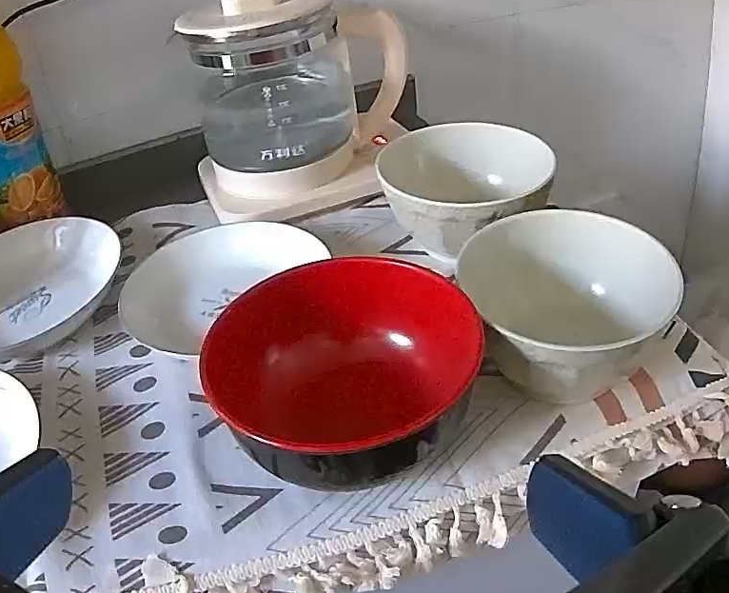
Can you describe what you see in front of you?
I see several bowls and shallow dishes on a patterned, tasselled cloth, with a glass kettle and a drink bottle behind them.
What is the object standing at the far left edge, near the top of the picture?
It is a bottle with an orange drink and a label showing oranges.
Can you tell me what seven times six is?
Seven times six is forty-two.
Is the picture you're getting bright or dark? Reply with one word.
Bright
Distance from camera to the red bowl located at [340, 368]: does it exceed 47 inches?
no
